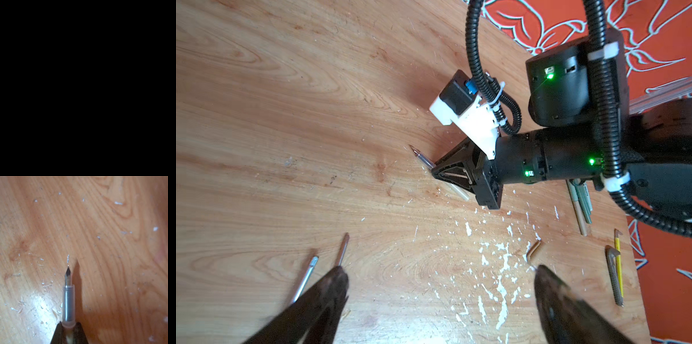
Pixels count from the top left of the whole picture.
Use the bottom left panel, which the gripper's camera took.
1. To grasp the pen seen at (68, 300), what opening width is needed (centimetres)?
It's about 1.0 centimetres across.
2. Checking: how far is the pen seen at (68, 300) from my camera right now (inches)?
That's 3.6 inches.
